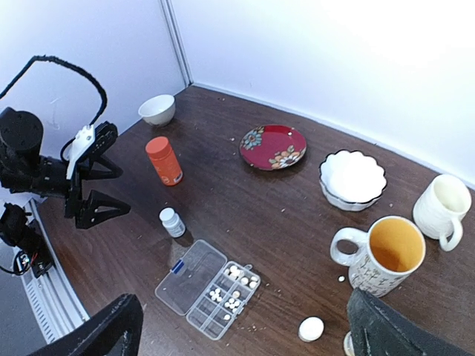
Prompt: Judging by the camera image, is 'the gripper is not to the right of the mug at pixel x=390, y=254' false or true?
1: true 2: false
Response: 1

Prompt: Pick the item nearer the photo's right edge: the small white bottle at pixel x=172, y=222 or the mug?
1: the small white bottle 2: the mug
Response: 2

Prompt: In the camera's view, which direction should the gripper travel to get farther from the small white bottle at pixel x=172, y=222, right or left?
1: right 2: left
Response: 1

